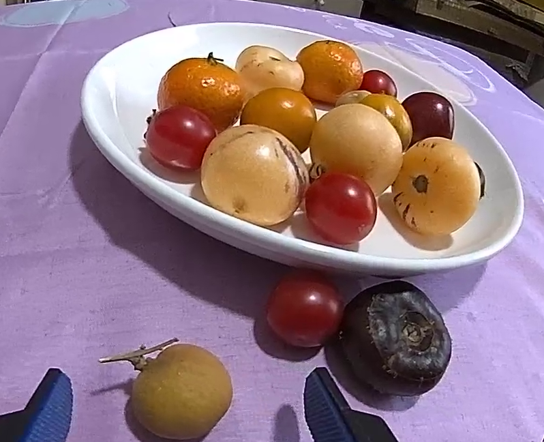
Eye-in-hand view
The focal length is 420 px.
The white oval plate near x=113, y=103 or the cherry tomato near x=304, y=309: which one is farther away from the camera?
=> white oval plate
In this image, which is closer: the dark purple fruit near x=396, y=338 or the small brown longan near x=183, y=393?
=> small brown longan
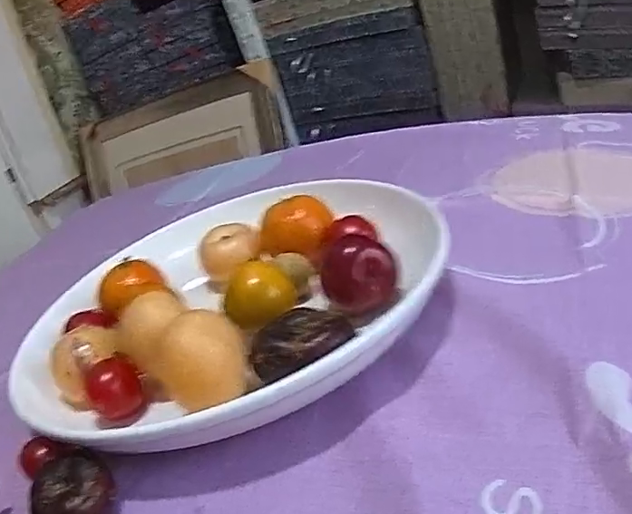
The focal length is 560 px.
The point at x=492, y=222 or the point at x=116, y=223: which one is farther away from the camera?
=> point at x=116, y=223
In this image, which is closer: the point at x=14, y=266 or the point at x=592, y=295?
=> point at x=592, y=295
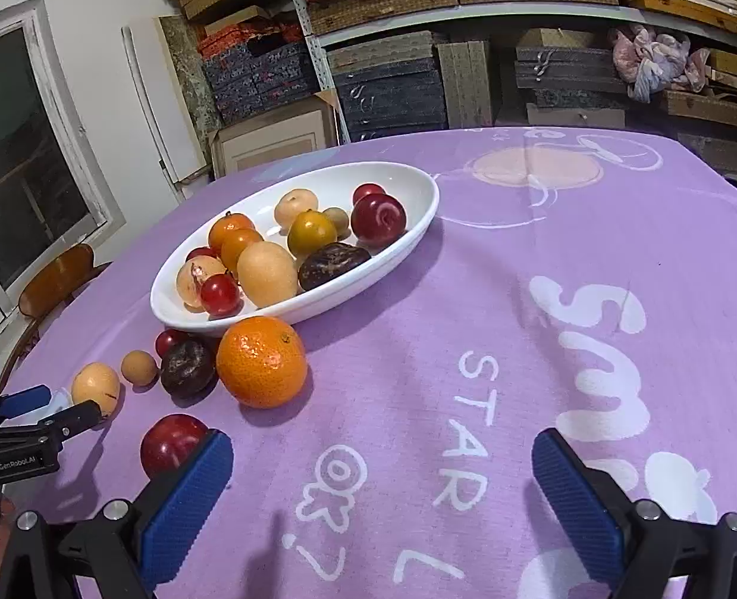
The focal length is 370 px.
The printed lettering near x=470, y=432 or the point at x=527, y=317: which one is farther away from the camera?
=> point at x=527, y=317
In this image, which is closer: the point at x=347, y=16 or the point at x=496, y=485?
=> point at x=496, y=485
